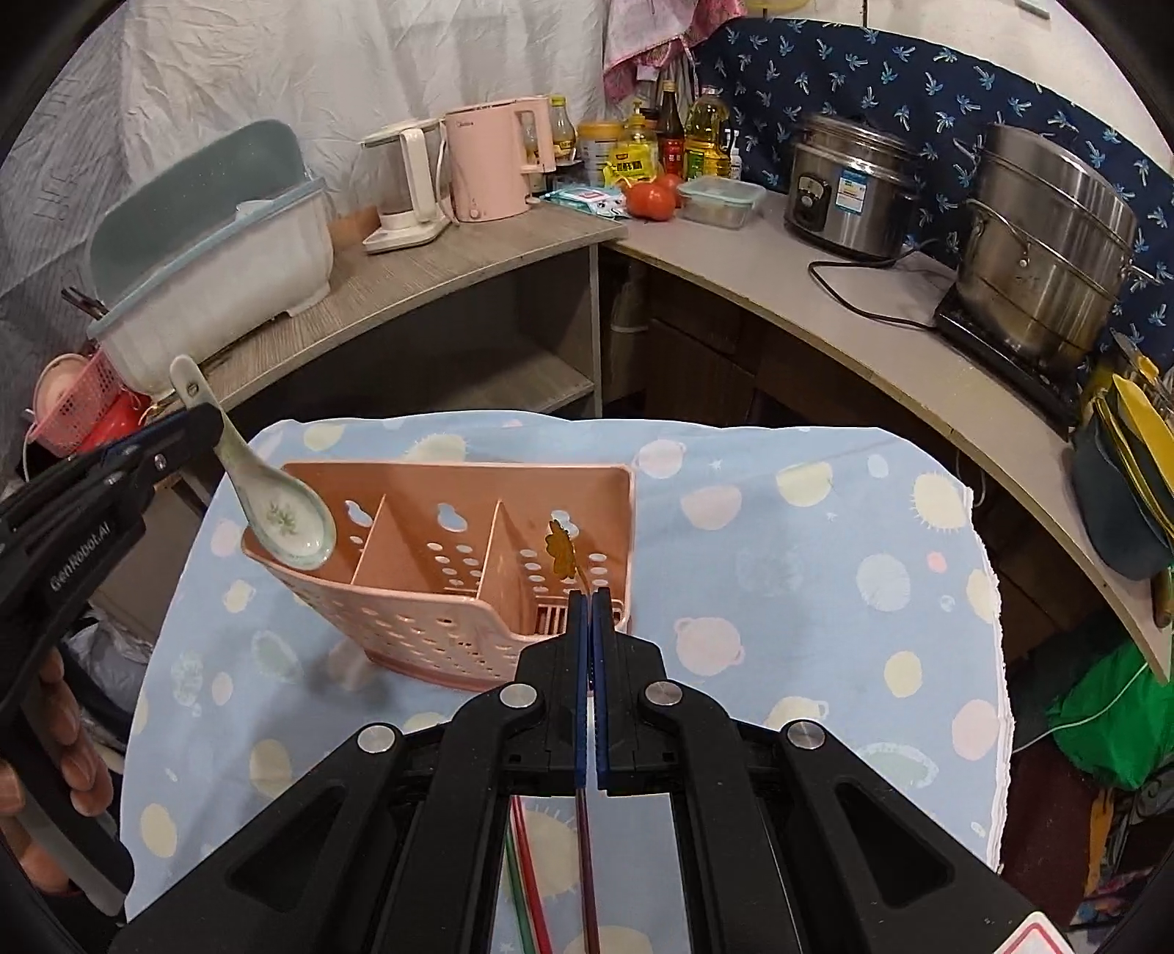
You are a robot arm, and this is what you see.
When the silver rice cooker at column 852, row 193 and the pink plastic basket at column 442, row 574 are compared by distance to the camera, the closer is the pink plastic basket.
